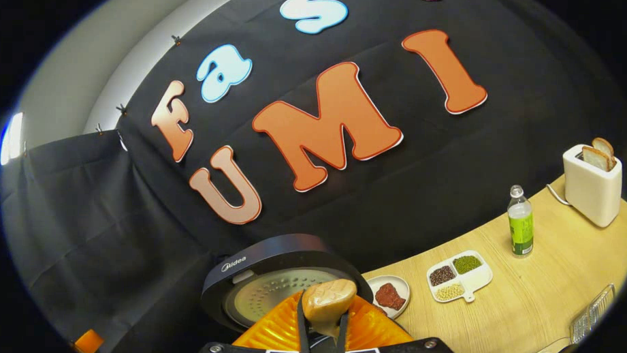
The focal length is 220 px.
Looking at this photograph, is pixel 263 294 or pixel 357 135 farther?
pixel 357 135

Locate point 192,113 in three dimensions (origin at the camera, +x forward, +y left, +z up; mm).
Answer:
(741, 479, 293)

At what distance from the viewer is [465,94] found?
47.6 centimetres

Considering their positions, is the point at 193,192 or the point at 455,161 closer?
the point at 455,161

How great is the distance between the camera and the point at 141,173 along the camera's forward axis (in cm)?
90.2

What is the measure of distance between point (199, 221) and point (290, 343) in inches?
39.63

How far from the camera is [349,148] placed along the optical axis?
0.618 metres

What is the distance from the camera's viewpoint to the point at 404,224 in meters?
0.638

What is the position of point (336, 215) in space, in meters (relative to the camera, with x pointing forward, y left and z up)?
(0.695, -0.075, -0.141)

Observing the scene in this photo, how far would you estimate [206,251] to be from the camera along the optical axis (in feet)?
3.034

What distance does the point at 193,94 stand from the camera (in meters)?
0.718

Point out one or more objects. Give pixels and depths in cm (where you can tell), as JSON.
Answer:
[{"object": "wire rack", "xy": [593, 314]}, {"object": "wooden spoon", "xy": [327, 298], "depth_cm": 10.1}, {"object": "green bottle", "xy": [520, 222]}, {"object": "wooden table", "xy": [534, 298]}]

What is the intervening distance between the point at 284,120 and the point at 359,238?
496 millimetres

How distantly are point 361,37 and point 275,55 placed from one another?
0.274 metres

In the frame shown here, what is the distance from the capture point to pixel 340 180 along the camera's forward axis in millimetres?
657

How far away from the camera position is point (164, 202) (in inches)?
35.94

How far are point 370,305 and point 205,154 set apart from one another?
0.828 metres

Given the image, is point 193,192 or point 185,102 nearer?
point 185,102
